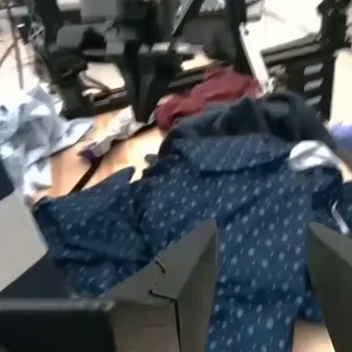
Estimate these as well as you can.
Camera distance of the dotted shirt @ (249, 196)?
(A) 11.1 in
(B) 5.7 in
(A)
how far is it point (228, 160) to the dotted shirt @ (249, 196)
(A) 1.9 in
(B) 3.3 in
(A)
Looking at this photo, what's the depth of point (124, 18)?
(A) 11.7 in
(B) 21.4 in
(A)
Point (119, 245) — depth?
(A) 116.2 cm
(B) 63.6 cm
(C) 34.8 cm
(C)
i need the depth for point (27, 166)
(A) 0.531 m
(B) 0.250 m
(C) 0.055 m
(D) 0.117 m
(A)
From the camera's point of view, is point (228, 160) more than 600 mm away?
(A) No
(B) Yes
(A)
